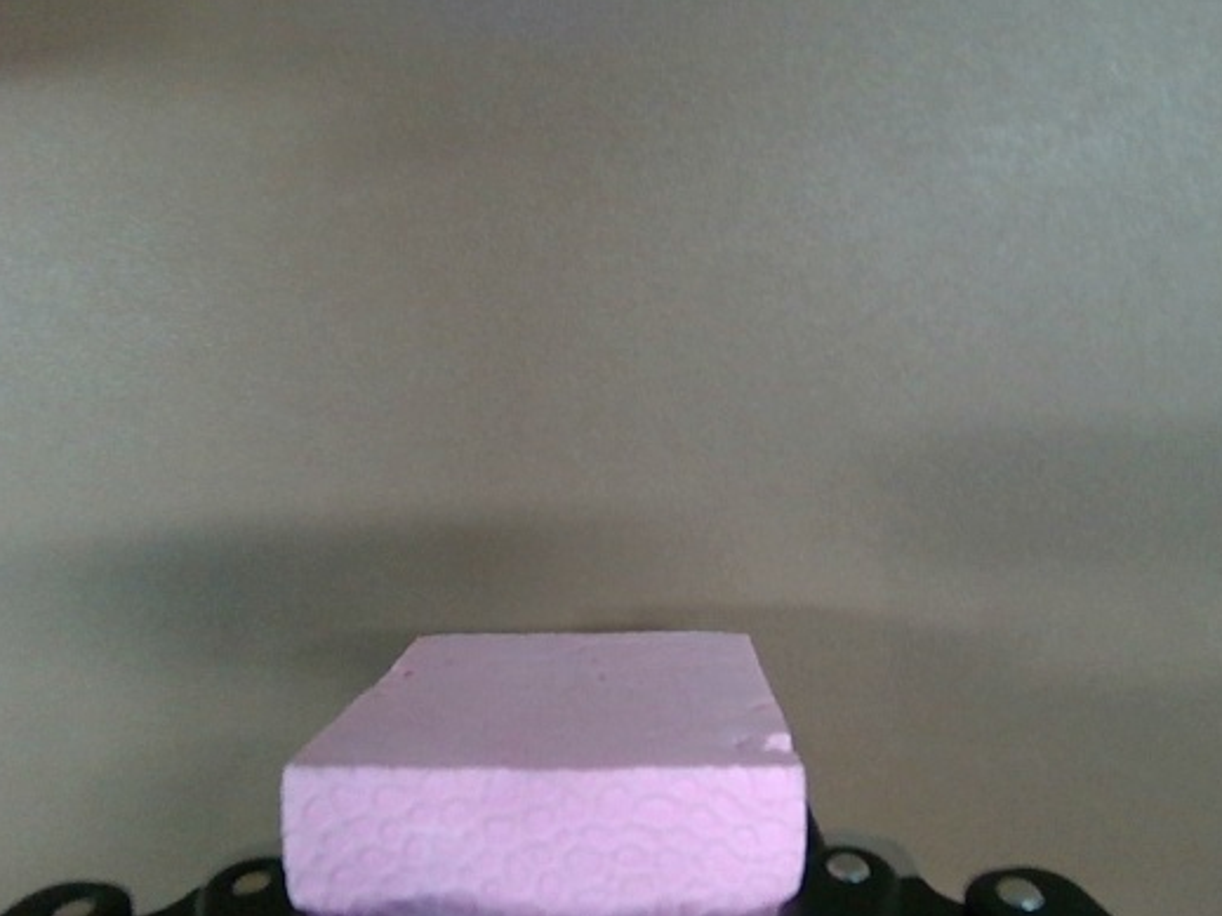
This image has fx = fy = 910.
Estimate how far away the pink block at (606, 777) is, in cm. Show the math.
Real size ≈ 6.0 cm
Opposite edges: (282, 783), (800, 775)
Apparent size = √((800 - 282)² + (783 - 775)²) = 518 px
Depth = focal length × real size / apparent size = 910 × 6.0 / 518 = 10.5 cm
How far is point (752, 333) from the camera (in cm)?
20.6
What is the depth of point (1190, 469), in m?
0.201
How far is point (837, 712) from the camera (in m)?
0.212
